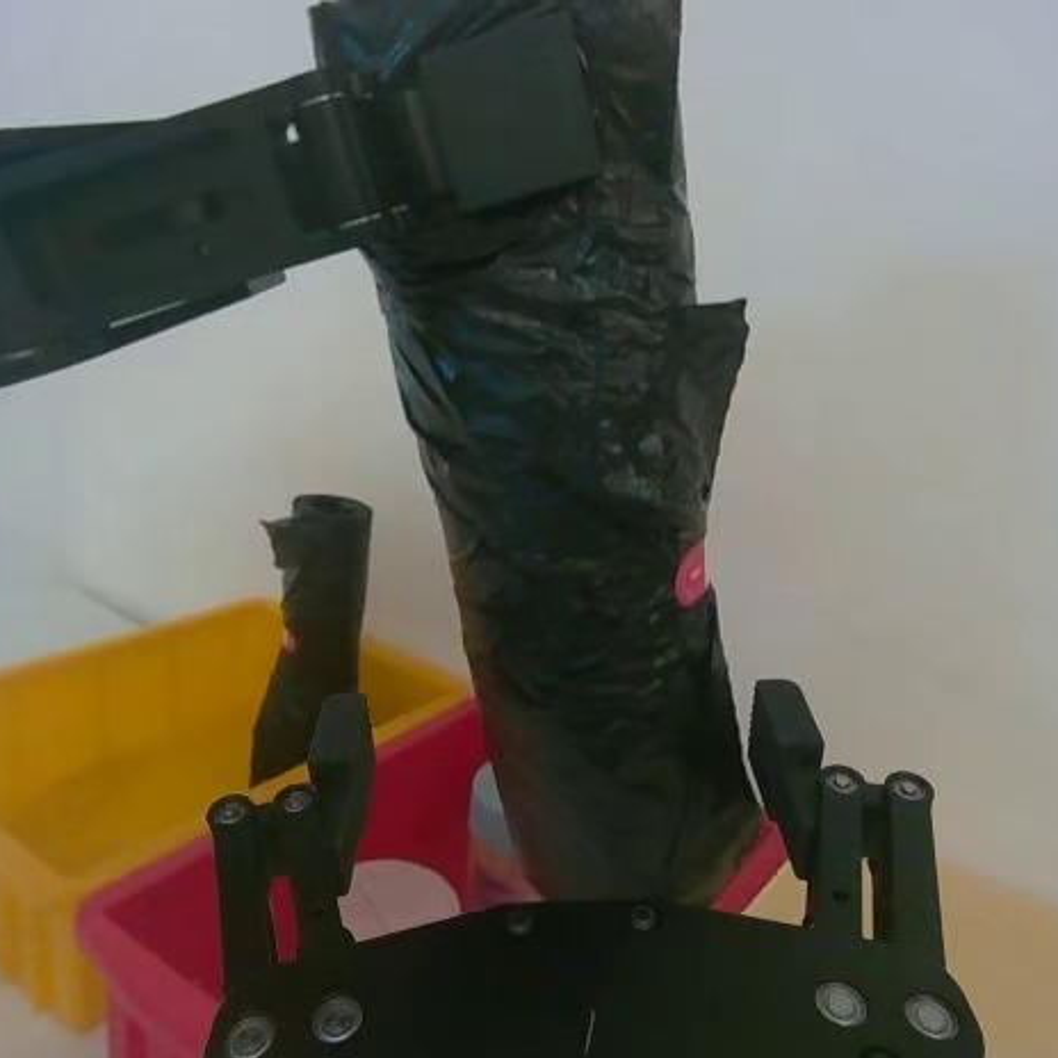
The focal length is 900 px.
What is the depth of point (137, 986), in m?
0.271
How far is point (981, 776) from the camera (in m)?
0.353
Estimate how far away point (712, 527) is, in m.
0.399
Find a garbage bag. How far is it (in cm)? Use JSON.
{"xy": [564, 375], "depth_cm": 11.7}
